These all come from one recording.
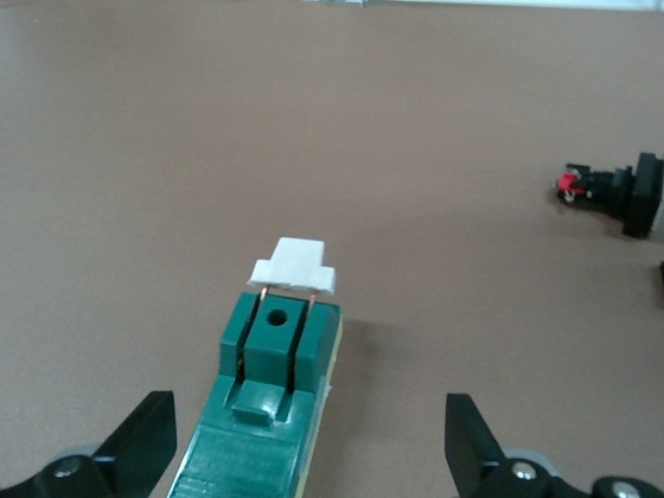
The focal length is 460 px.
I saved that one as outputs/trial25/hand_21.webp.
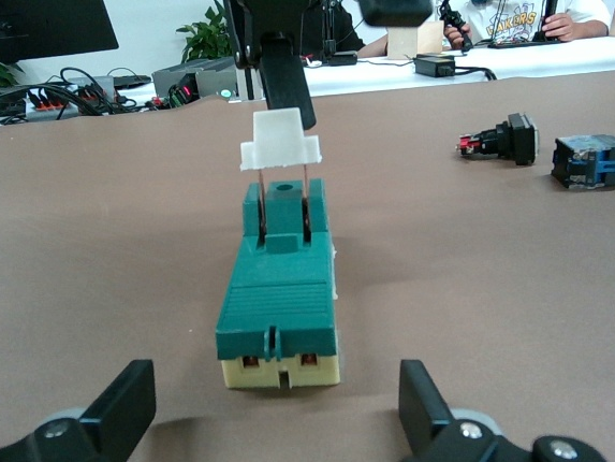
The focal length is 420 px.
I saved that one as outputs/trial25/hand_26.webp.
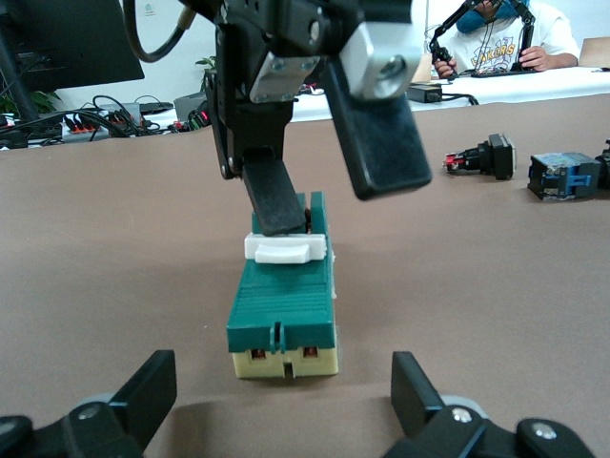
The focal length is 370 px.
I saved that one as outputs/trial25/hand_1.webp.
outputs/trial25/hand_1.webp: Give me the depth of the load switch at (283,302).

The camera is 15.7 centimeters from the load switch at (283,302).

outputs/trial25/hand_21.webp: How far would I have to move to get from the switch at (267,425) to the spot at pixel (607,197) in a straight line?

Roughly 25.9 centimeters.

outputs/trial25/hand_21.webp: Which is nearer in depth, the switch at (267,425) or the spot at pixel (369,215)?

Pretty sure it's the switch at (267,425).

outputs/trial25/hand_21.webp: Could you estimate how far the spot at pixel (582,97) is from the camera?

41.5 centimeters from the camera.

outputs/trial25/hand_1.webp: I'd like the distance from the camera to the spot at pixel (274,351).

14.6 centimeters, roughly.

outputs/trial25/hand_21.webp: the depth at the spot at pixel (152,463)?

Somewhere near 13.5 centimeters.

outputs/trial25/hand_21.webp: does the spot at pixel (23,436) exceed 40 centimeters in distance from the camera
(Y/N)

N

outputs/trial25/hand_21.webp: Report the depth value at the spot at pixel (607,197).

The camera is 29.6 centimeters from the spot at pixel (607,197).

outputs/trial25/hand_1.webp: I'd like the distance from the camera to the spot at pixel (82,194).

Depth: 42.2 centimeters.

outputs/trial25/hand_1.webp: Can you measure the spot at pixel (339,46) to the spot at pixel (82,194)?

About 40.6 centimeters apart.

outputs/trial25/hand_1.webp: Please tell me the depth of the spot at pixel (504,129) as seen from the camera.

It's 53.6 centimeters away.

